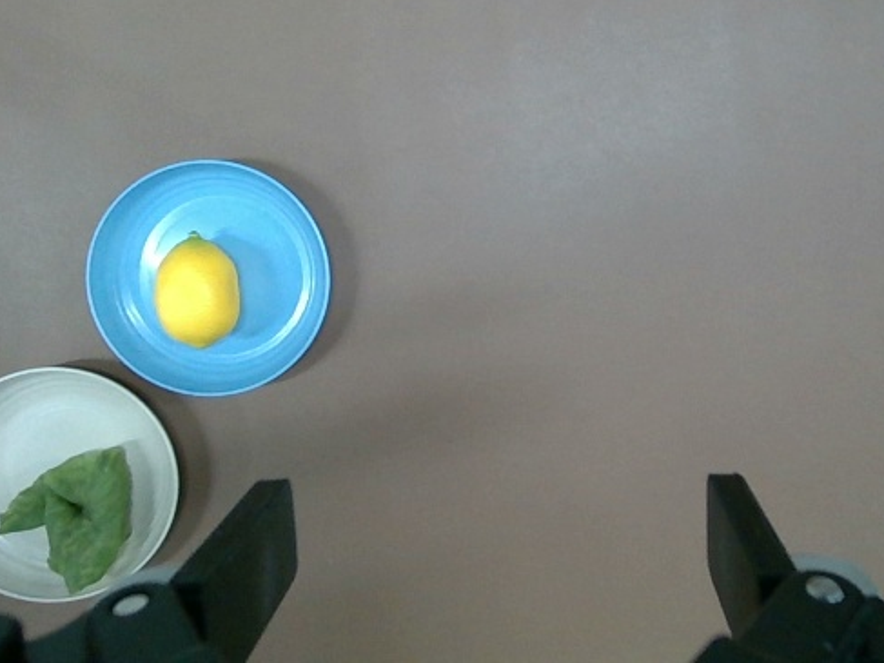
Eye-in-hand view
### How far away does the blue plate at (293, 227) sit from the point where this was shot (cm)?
60.2 centimeters

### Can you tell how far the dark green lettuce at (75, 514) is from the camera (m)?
0.588 meters

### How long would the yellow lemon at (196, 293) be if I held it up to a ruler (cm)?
9.1 centimeters

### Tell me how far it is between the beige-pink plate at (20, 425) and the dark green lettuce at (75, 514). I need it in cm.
9.0 centimeters

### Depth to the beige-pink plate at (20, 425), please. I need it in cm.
59.7 centimeters

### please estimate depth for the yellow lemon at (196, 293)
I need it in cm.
54.7 centimeters

